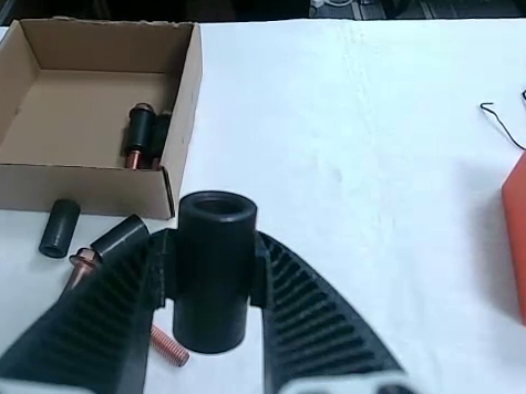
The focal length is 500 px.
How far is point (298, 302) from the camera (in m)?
0.108
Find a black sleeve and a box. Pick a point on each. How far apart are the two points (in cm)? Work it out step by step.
Black sleeve: pixel (215, 283), depth ≈ 13.1 cm
Box: pixel (53, 188), depth ≈ 31.9 cm
Offset in the image plane ≈ 11.0 cm
Depth offset = 31.9 - 13.1 = 18.8 cm
Straight-line distance = √(offset in the image plane² + depth offset²) = √(11.0² + 18.8²) = 21.8 cm
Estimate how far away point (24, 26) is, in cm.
40.4
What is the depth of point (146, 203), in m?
0.321
